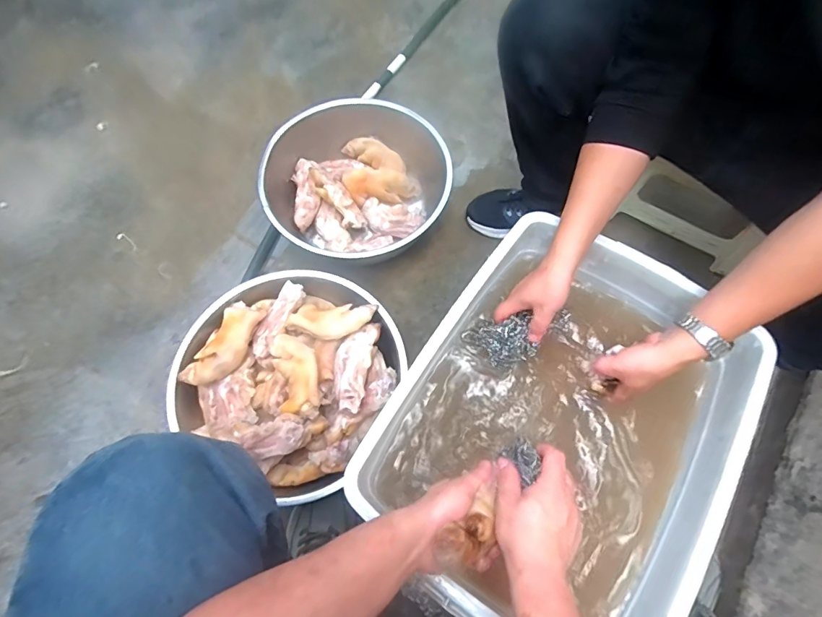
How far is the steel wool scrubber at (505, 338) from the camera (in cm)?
66.9
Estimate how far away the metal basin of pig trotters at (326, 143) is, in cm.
96.7
